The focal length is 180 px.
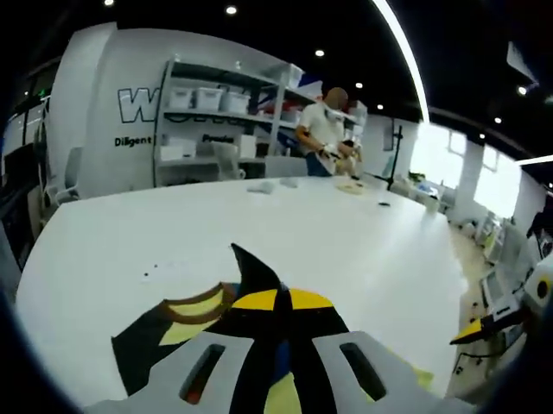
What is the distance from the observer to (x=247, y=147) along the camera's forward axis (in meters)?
2.285

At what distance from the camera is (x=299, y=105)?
304.0 cm

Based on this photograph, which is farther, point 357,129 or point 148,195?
point 357,129

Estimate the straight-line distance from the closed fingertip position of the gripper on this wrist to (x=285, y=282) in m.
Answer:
0.259

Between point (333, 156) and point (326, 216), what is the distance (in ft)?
2.796

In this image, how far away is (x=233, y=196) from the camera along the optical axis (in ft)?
2.607

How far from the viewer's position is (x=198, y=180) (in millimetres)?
2364

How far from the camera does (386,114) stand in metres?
4.535

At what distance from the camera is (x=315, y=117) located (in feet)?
4.834

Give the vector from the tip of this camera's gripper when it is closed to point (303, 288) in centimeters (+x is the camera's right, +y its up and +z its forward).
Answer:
(5.0, -11.8, 22.5)

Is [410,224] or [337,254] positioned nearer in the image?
[337,254]

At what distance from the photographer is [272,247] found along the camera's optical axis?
0.479 meters

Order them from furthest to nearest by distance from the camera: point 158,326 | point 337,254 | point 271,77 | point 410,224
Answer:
point 271,77, point 410,224, point 337,254, point 158,326

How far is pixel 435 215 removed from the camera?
1.098m

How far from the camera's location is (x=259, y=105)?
2703 mm

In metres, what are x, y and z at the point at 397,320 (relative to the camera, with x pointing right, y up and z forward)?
(0.237, -0.232, 0.263)

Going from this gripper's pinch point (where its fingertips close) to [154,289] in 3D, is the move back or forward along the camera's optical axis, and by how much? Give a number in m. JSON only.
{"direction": "forward", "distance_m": 0.136}

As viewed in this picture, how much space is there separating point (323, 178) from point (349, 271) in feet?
3.885

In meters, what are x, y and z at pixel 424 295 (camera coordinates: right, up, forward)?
(0.375, -0.231, 0.324)

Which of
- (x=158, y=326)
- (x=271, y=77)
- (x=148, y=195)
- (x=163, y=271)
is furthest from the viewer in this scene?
(x=271, y=77)

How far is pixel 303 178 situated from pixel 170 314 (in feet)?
4.298

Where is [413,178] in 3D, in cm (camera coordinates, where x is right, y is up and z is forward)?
(269.5, 58.0, 298.1)

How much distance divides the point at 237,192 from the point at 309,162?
84.7cm

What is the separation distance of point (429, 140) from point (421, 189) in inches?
105.85

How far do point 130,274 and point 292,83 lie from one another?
2929 mm

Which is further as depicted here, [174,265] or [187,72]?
[187,72]

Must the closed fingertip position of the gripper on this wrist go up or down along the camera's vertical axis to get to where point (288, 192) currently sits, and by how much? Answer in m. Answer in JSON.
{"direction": "up", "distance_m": 0.124}
